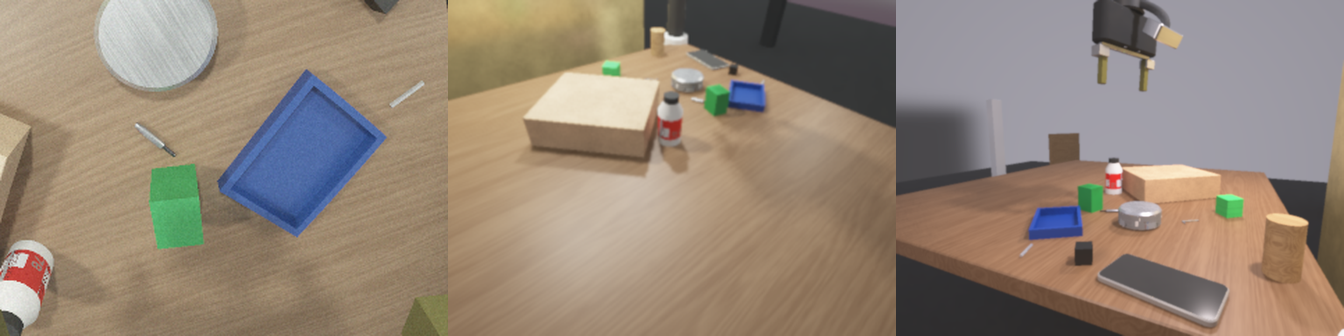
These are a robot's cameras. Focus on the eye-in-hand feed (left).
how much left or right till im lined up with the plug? From here, 2.8 centimeters left.
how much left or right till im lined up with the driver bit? From here, 19.0 centimeters right.
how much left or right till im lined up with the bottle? From here, 14.5 centimeters left.
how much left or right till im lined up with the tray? From here, 9.7 centimeters right.
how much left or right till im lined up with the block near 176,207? From here, 1.1 centimeters left.
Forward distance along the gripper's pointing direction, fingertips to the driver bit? Something like 26.2 centimeters.
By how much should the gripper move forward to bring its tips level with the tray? Approximately 26.6 centimeters.
